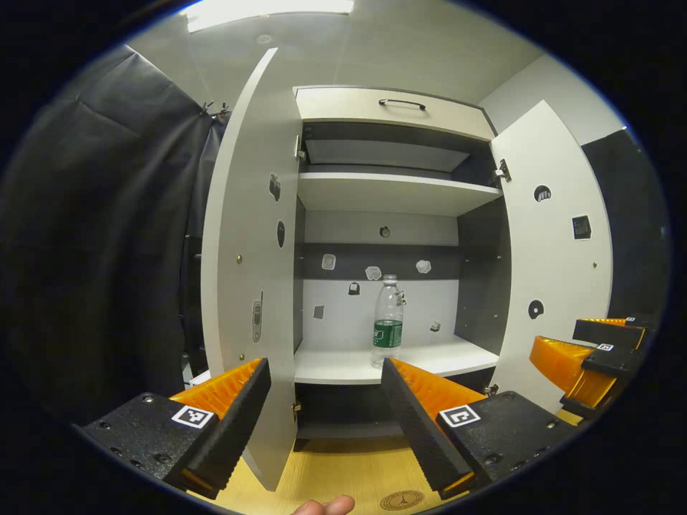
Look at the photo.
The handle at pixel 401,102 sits 43cm from the camera.
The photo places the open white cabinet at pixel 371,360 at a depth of 46cm.
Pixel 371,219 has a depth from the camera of 67cm.
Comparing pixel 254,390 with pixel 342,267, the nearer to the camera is pixel 254,390.
